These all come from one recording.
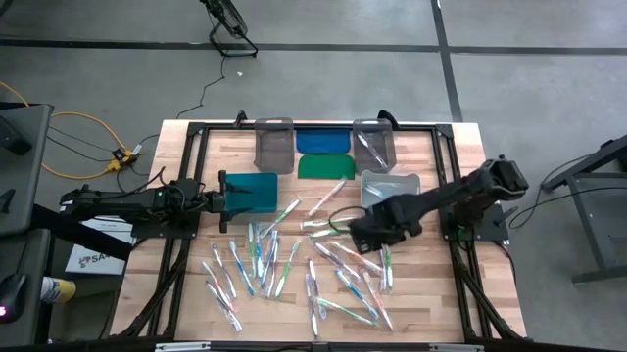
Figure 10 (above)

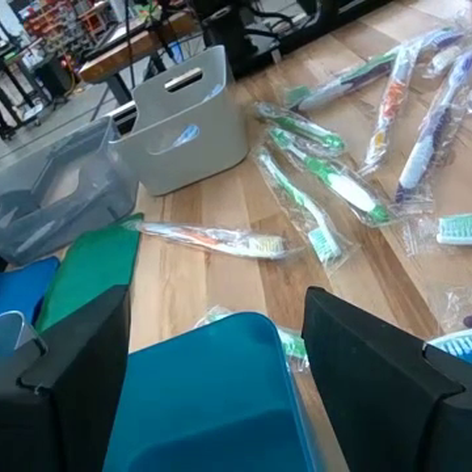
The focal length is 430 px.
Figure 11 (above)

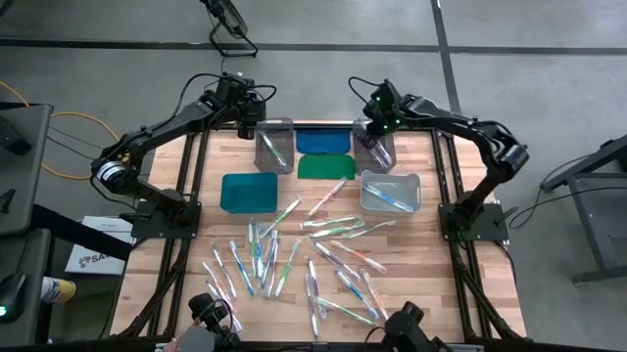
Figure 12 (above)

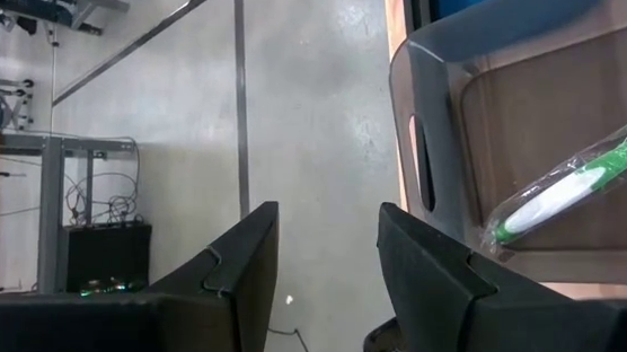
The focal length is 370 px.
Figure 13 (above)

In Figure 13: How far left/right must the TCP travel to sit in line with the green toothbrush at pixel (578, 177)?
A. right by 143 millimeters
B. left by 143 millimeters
A

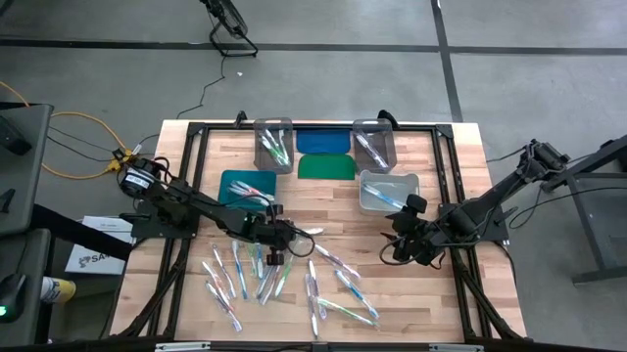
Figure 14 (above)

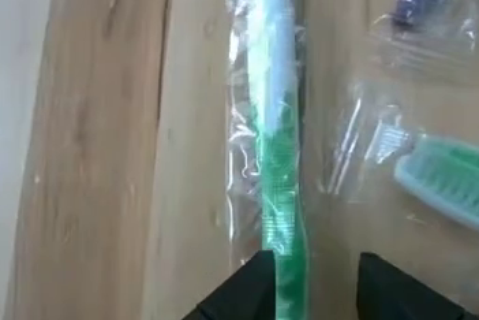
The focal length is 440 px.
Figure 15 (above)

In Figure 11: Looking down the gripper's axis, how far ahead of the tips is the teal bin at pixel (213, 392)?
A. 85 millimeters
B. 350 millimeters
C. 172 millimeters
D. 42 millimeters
A

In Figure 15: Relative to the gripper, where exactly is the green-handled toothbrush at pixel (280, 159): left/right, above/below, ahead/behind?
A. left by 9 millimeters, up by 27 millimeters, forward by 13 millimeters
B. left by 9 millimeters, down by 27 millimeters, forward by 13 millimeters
A

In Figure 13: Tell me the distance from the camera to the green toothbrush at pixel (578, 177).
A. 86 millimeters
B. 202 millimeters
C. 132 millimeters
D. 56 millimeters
B

